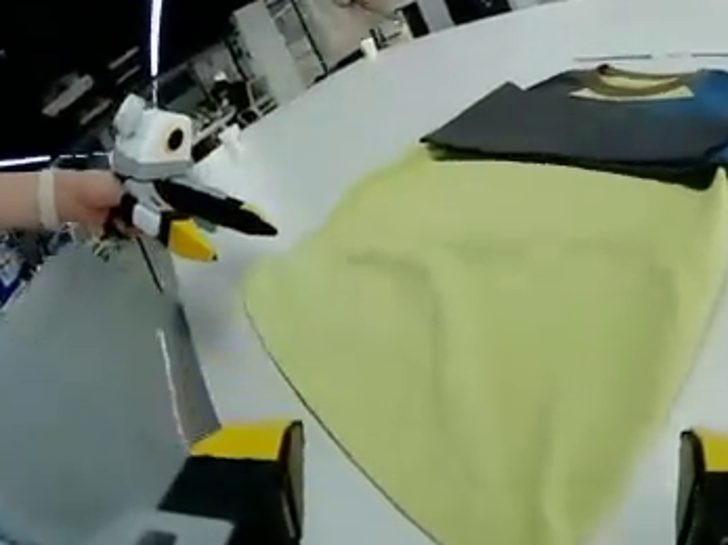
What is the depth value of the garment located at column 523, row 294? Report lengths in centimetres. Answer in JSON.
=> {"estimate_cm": 21.4}
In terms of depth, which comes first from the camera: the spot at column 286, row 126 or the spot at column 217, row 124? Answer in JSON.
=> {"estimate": "spot at column 286, row 126"}
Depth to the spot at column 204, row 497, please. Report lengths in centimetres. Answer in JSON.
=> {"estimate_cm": 8.0}
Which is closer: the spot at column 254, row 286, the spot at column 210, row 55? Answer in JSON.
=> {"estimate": "spot at column 254, row 286"}
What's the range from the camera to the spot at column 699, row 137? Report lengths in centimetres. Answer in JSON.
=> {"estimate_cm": 21.5}
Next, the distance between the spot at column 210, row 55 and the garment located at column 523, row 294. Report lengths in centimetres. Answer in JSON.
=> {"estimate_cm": 637.3}
